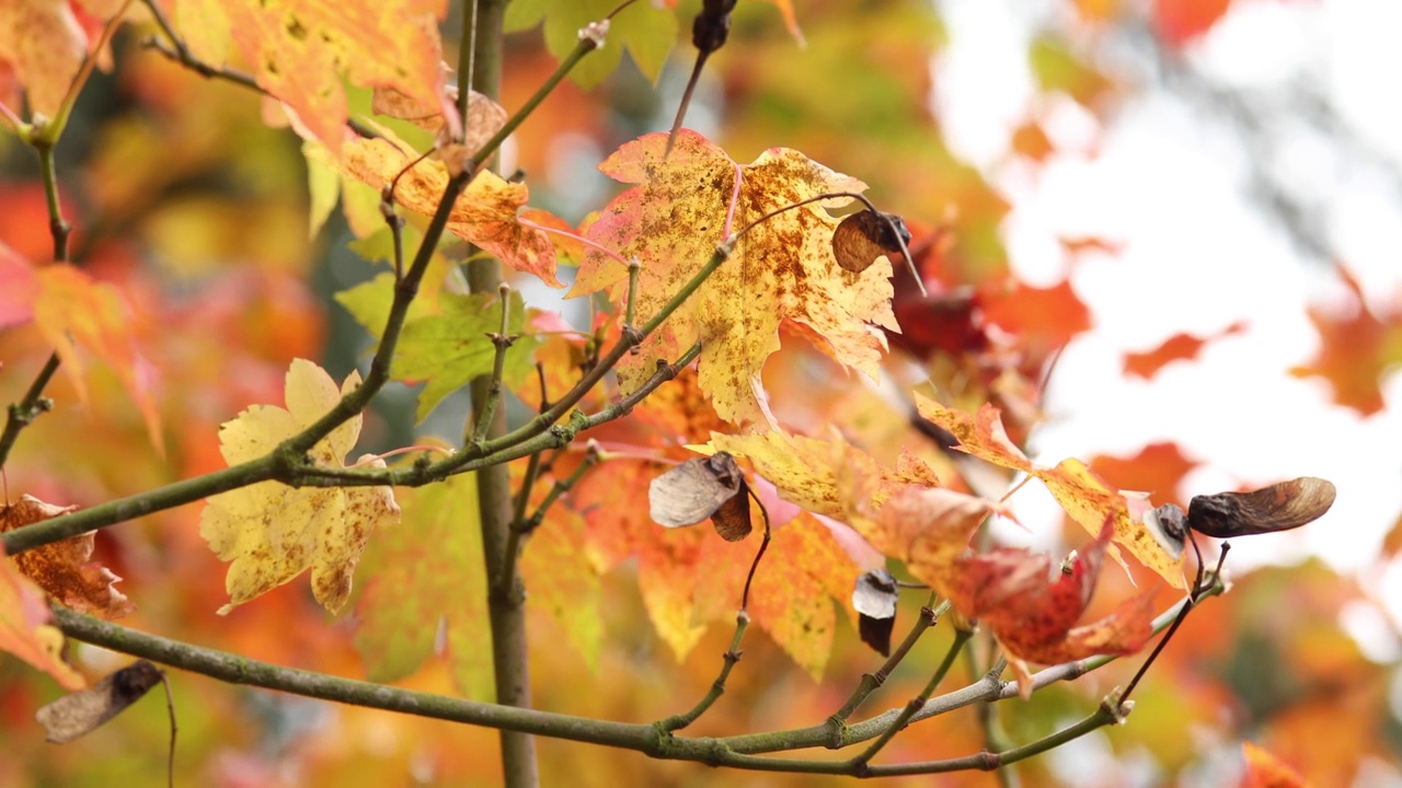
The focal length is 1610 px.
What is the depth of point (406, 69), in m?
0.27
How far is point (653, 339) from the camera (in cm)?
31.6
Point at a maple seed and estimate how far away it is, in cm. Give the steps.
Location: (1261, 508)
Opposite edges: (1187, 520), (1333, 495)
Apparent size = sqrt((1333 - 1187)^2 + (520 - 495)^2) = 148 px
Actual size: about 2.7 cm
Depth = focal length * actual size / apparent size = 1610 * 2.7 / 148 = 29.4 cm
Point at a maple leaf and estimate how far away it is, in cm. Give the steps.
Location: (745, 278)
Opposite edges: (601, 169), (880, 357)
Apparent size = sqrt((880 - 601)^2 + (357 - 169)^2) = 336 px
Actual size: about 6.8 cm
Depth = focal length * actual size / apparent size = 1610 * 6.8 / 336 = 32.6 cm
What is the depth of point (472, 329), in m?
0.37
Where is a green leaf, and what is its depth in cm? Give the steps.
Location: (428, 589)
Opposite edges: (411, 673), (436, 485)
Apparent size = sqrt((436 - 411)^2 + (673 - 485)^2) = 190 px
Actual size: about 4.9 cm
Depth = focal length * actual size / apparent size = 1610 * 4.9 / 190 = 41.5 cm
